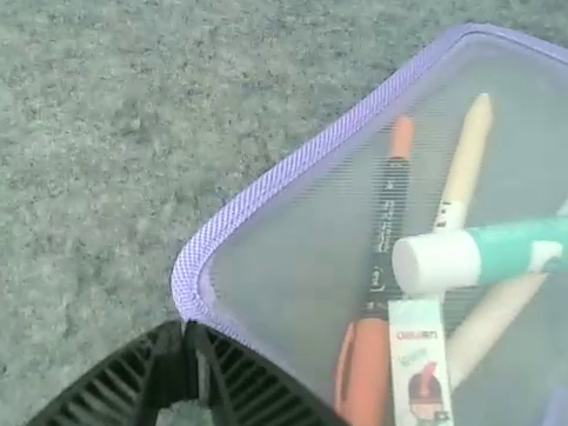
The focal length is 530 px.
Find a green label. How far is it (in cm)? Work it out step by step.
Pixel: (562, 243)
Opposite edges: (531, 222), (539, 272)
Apparent size = sqrt((539 - 531)^2 + (272 - 222)^2) = 51 px
Real size: about 1.8 cm
Distance = focal length * real size / apparent size = 530 * 1.8 / 51 = 18.7 cm
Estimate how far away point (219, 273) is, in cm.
20.1
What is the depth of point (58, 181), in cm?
21.8
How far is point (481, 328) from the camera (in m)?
0.19
